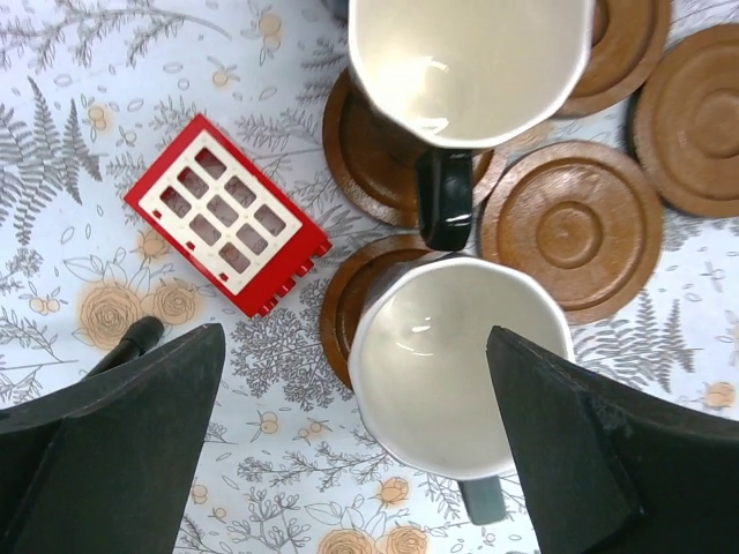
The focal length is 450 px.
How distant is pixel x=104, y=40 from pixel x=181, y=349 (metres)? 0.241 meters
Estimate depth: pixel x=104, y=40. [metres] 0.264 meters
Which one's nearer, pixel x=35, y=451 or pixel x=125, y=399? pixel x=35, y=451
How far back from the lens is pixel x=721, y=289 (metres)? 0.281 meters
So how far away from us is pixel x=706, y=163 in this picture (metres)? 0.264 meters
